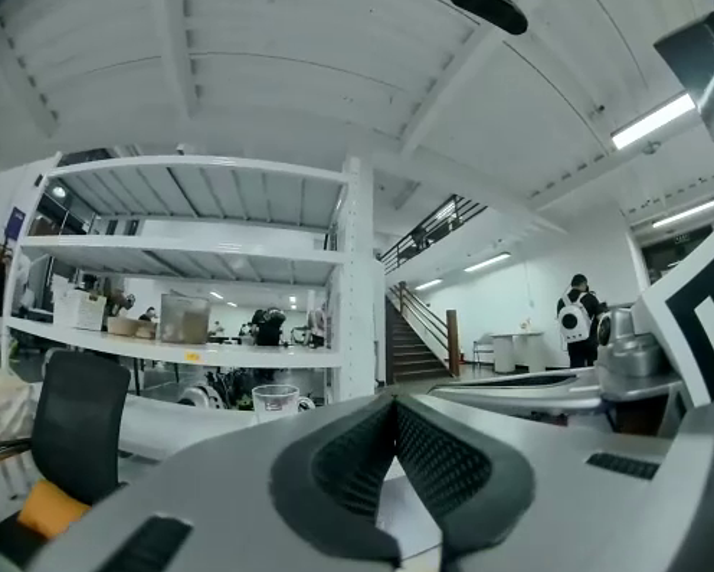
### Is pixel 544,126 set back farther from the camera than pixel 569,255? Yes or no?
no

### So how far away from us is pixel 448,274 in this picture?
roughly 5.14 m

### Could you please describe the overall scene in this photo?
The photo shows a bright, white-walled indoor space seen through a wide-angle camera, with dark gripper fingers at the bottom. A large metal shelving unit with a few items on it stands on the left, next to an office chair with an orange item on its seat. In the background there is a staircase leading up, and a few people are in the room.

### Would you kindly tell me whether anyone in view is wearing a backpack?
Yes, someone on the right is.

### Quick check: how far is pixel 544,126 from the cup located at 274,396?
roughly 2.60 m

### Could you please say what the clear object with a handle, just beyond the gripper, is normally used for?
Holding drinks.

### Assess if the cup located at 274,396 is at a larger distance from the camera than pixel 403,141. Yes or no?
no

